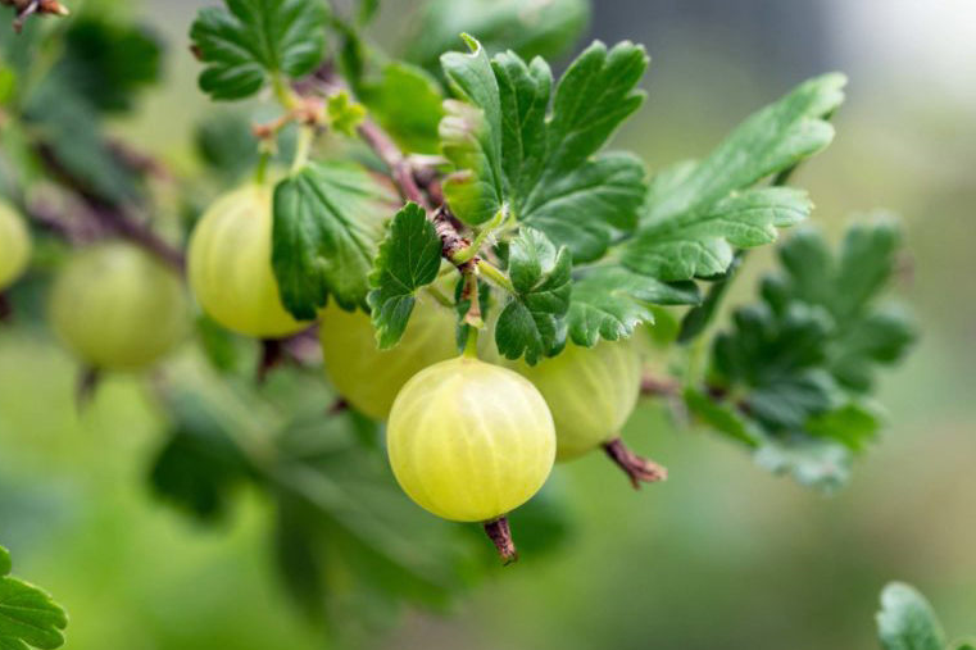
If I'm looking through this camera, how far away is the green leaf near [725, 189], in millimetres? 208 millimetres.
